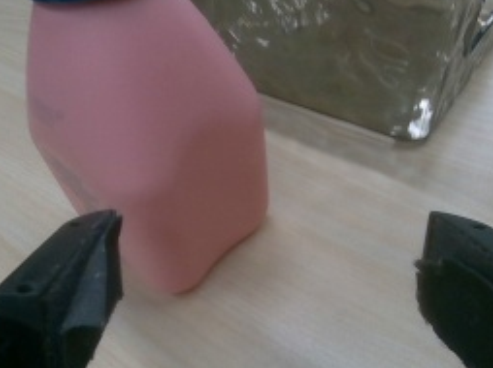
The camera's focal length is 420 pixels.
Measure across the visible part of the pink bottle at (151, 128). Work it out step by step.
Actual span ≈ 7.3 cm
Opposite edges: (34, 136), (260, 122)
Apparent span = √((260 − 34)² + (136 − 122)²) = 226 px
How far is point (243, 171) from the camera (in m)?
0.151
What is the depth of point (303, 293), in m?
0.169
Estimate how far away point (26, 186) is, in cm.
23.2
